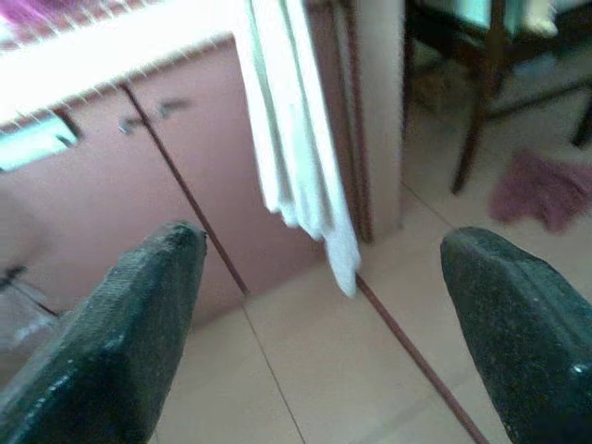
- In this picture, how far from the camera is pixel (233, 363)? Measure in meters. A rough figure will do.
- About 0.92 meters from the camera.
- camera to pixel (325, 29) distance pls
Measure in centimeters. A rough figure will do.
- 59 centimeters, roughly.
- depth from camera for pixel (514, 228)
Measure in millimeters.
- It's 954 millimeters away.
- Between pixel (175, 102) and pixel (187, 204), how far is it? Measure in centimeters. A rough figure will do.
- Close to 21 centimeters.
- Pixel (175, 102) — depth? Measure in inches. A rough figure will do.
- 22 inches, roughly.
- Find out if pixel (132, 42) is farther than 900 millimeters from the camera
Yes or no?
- No.
